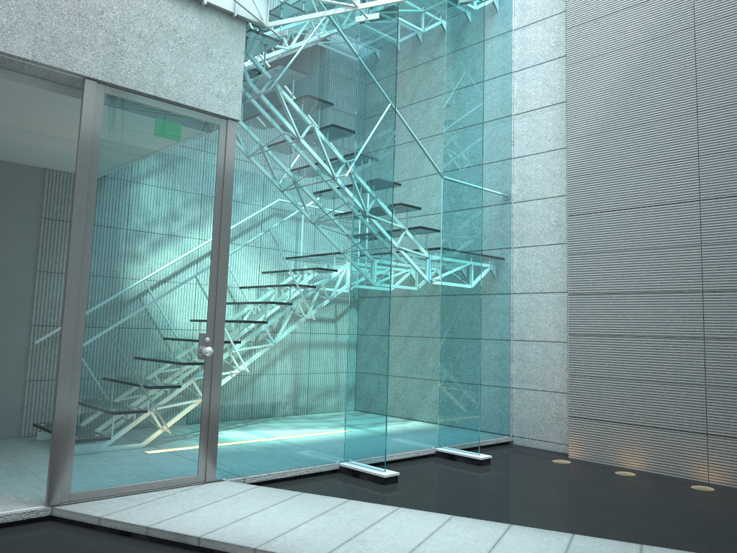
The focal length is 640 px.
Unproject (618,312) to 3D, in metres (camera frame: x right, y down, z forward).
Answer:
(1.83, 0.43, 4.67)

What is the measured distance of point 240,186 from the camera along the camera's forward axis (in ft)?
12.3

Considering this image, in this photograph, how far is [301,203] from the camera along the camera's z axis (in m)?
4.04

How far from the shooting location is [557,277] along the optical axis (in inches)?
207

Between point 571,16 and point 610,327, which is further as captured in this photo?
point 571,16

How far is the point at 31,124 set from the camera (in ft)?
12.4

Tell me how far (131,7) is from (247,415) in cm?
231

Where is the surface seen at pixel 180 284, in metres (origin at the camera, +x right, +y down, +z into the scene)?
(-1.02, 0.16, 3.44)

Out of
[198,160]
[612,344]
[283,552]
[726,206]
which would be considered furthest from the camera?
[612,344]

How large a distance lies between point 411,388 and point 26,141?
10.2 feet

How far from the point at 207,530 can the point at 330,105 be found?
2.72 m

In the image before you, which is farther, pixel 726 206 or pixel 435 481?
pixel 726 206

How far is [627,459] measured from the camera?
4.51 meters

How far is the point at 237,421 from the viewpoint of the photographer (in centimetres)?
363

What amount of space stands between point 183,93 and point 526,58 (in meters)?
3.41

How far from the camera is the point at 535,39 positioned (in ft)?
18.6

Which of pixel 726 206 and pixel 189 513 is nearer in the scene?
pixel 189 513

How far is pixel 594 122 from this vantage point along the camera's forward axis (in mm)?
4971

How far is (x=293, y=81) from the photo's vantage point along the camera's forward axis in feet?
13.3

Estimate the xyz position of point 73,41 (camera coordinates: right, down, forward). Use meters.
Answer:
(-1.44, -1.04, 3.11)

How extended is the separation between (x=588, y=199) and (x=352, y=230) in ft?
6.36

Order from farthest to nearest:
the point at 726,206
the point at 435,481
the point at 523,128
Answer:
1. the point at 523,128
2. the point at 726,206
3. the point at 435,481

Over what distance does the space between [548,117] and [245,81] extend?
2.84m
